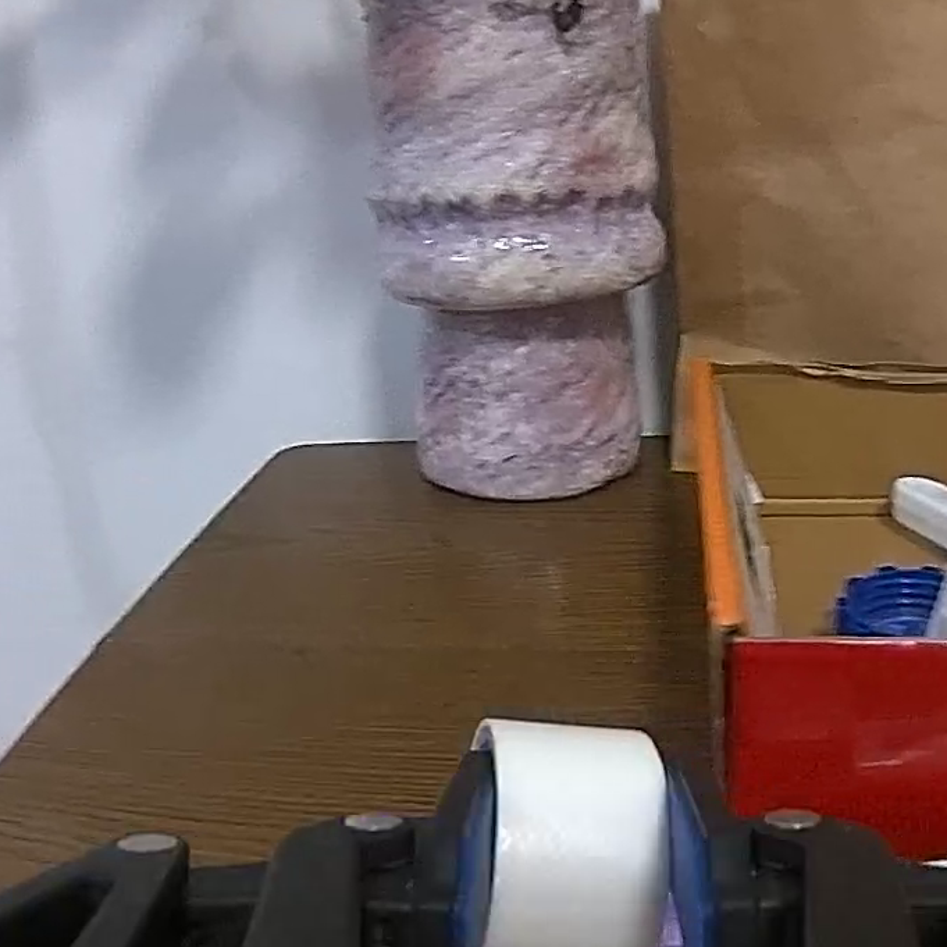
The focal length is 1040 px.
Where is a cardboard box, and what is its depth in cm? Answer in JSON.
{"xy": [942, 743], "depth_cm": 22.7}
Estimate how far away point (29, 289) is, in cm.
58.9
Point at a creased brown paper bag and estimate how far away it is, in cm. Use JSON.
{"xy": [872, 102], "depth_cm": 44.3}
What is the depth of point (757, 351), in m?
0.501
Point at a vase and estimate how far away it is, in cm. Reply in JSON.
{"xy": [517, 228], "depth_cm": 42.1}
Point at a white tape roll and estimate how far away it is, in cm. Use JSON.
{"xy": [579, 855], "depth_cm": 11.7}
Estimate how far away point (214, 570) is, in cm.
43.1
